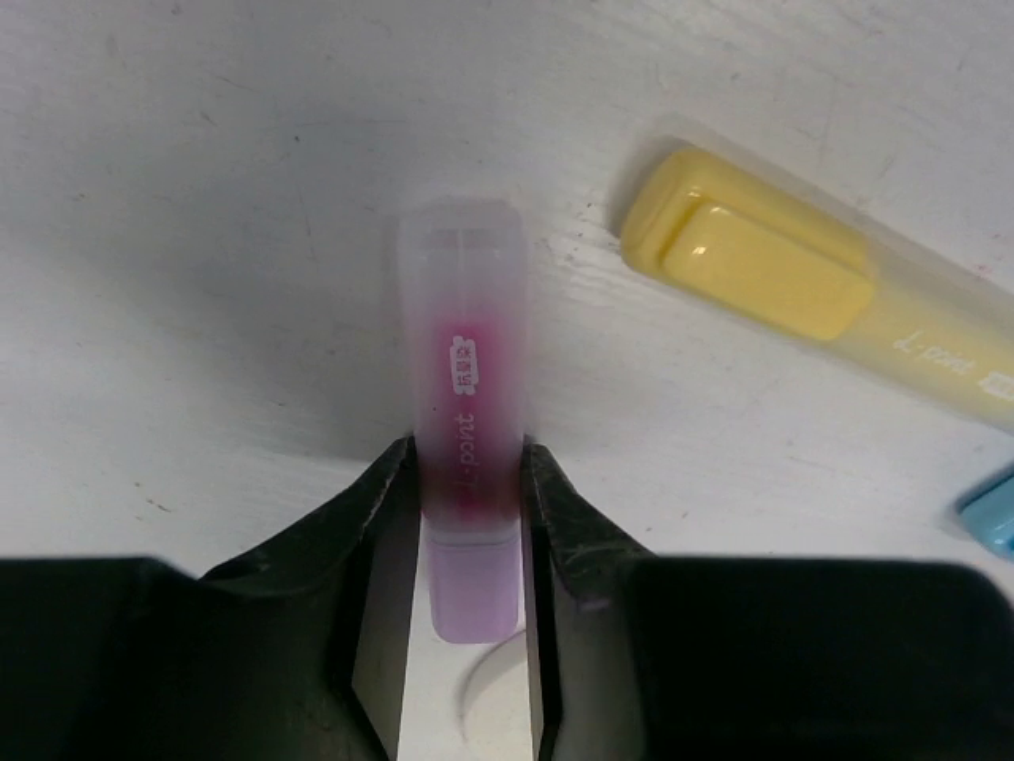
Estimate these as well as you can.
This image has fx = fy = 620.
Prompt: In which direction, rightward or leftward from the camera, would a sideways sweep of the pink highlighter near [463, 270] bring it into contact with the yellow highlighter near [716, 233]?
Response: rightward

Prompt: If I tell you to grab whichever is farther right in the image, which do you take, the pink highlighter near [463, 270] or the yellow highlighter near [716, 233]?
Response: the yellow highlighter

